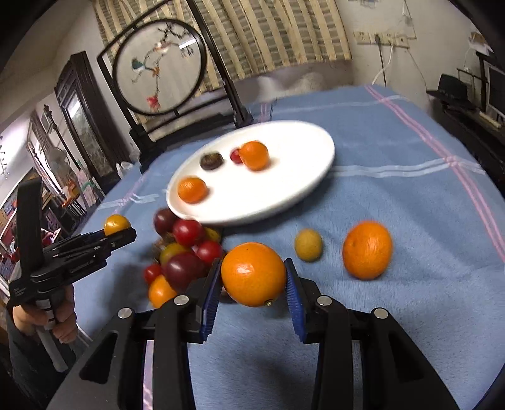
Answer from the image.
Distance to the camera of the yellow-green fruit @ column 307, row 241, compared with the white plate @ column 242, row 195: closer.
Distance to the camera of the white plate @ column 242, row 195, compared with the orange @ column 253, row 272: farther.
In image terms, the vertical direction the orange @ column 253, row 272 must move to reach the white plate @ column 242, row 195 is up.
